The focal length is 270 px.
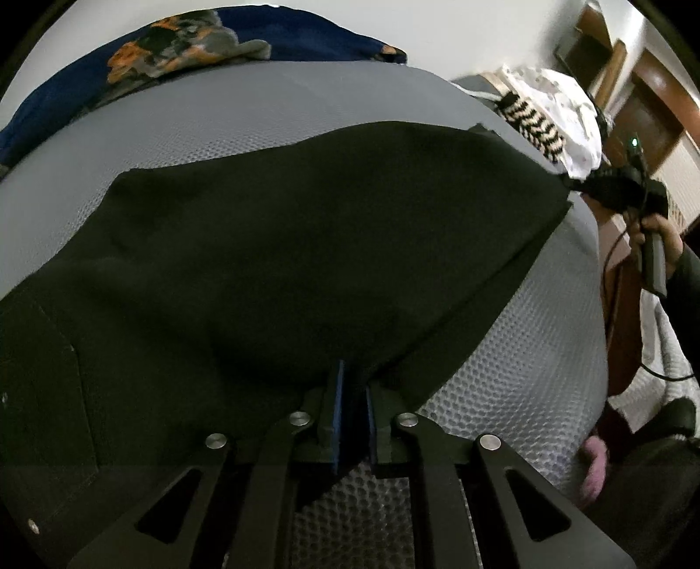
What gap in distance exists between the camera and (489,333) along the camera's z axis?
0.15m

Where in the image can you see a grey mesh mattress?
(218, 114)

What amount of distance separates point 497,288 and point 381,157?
4.86 inches

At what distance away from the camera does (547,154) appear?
20.89 inches

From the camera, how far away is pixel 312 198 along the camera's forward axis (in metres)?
0.16

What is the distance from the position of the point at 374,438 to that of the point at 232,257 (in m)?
0.11

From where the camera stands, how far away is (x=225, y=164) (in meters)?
0.16

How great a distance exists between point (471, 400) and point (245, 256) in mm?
143

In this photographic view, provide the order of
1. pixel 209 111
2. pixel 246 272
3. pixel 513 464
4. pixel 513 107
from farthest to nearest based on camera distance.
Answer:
pixel 513 107 > pixel 209 111 > pixel 246 272 > pixel 513 464

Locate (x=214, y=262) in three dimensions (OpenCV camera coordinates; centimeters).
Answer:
(-6.9, -1.7, 12.9)

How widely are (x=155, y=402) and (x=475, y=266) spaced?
192 millimetres

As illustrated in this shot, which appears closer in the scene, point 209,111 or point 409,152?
point 409,152

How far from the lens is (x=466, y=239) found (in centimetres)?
16.6

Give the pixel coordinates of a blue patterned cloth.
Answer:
[218, 39]

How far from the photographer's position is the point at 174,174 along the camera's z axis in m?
0.15

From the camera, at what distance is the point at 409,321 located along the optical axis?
135 mm

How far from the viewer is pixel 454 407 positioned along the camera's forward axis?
5.04 inches

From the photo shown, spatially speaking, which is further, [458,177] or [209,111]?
[209,111]

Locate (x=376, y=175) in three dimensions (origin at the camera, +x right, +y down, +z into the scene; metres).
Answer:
(0.020, -0.084, 0.178)
